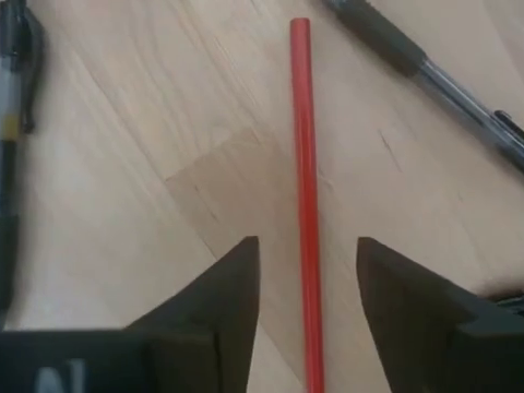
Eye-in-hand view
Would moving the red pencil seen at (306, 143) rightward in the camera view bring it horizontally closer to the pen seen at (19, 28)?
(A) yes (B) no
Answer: B
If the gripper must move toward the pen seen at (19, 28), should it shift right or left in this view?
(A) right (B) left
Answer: B
